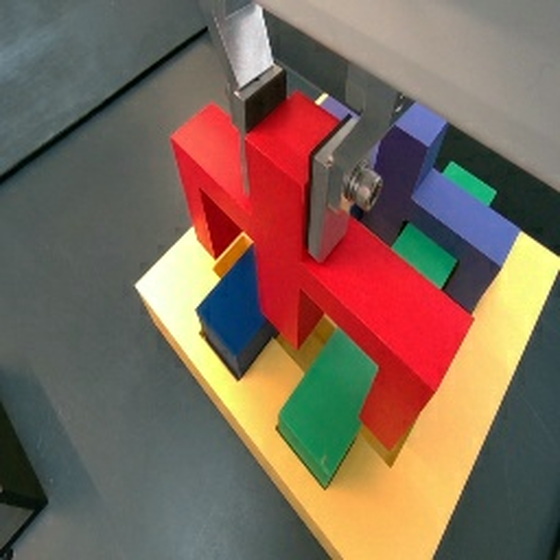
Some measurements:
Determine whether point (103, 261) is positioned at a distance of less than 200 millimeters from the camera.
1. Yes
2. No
2.
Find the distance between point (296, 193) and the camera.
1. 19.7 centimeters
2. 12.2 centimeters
2.
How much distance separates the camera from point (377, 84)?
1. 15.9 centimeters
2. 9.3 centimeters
2.
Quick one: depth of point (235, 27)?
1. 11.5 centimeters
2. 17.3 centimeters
1.
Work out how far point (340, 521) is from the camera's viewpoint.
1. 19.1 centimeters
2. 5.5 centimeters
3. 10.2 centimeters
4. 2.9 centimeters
1.
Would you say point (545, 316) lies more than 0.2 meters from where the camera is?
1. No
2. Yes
2.
